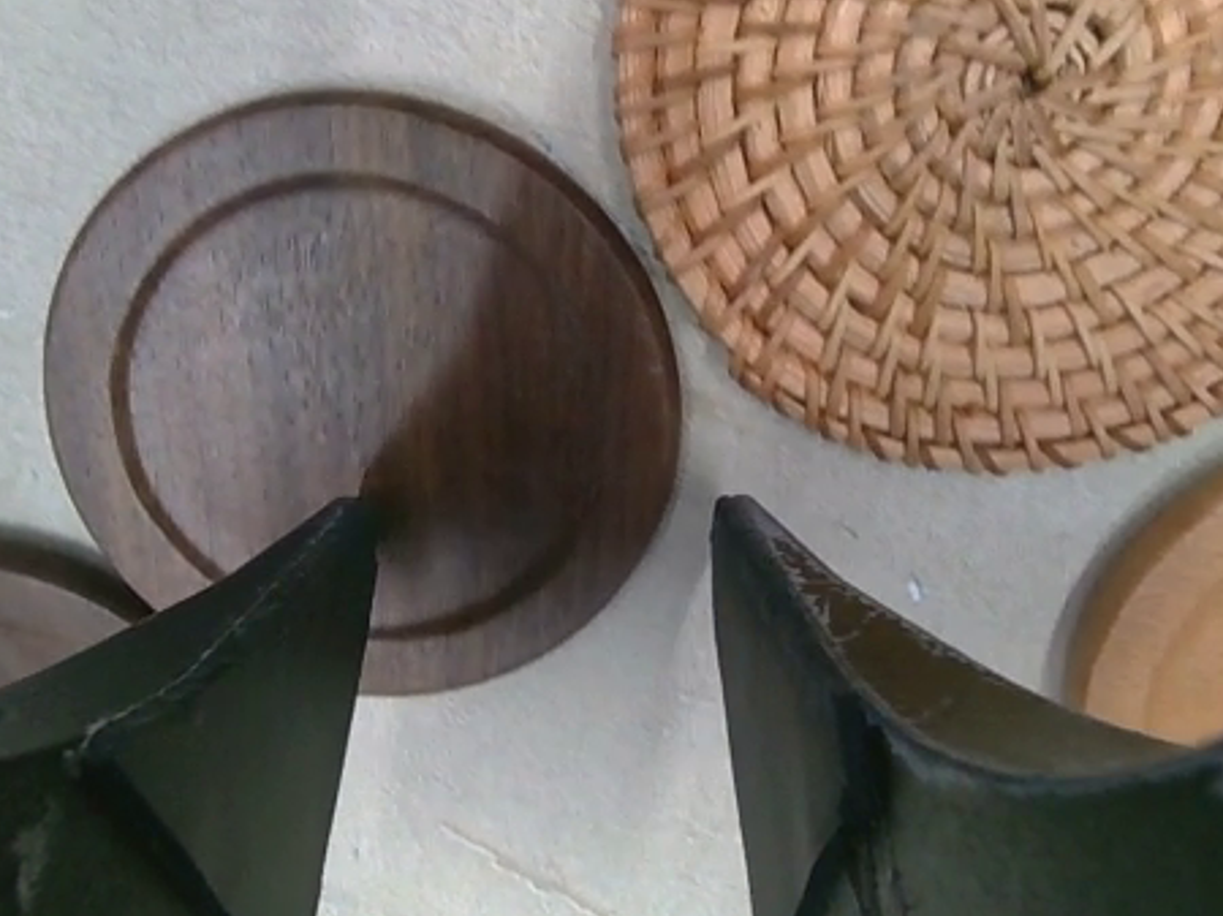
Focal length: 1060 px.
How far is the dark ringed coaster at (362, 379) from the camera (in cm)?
14.6
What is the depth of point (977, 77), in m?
0.132
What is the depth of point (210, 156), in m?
0.137
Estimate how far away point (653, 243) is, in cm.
14.1
